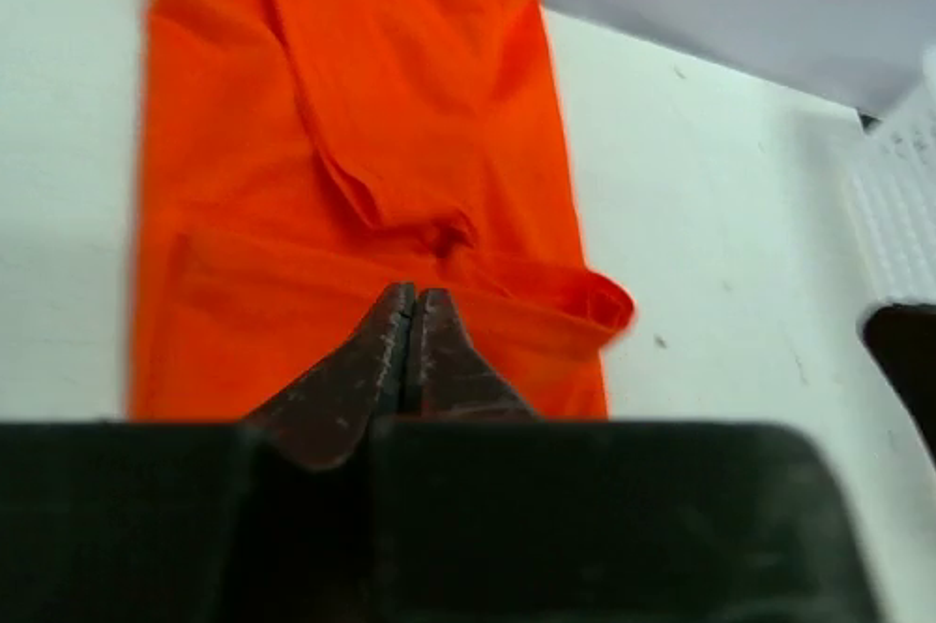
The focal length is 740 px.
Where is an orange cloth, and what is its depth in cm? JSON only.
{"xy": [352, 137], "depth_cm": 34.5}
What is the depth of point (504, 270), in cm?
33.9
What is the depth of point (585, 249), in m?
0.404
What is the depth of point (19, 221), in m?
0.278
